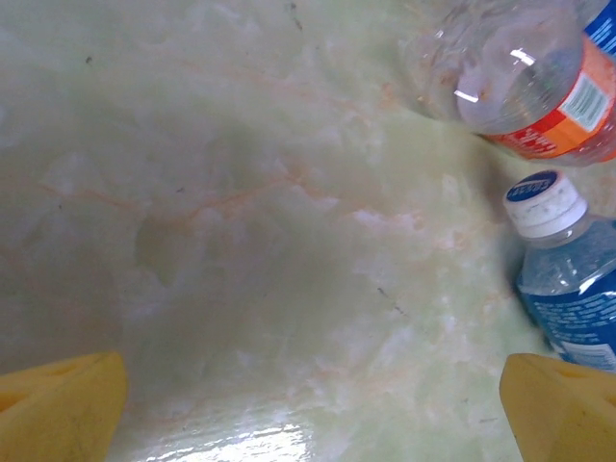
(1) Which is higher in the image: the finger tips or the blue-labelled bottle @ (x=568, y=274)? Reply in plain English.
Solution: The blue-labelled bottle @ (x=568, y=274) is higher in the image.
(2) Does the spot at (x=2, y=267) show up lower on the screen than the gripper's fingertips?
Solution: No.
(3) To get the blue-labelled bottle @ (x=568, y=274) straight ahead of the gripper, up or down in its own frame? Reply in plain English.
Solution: To aim directly at the blue-labelled bottle @ (x=568, y=274), the end effector must shift, in its own frame, down.
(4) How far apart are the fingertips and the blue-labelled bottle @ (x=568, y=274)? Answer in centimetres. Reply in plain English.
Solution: Right now, the blue-labelled bottle @ (x=568, y=274) is 14.6 centimeters from the gripper tips.
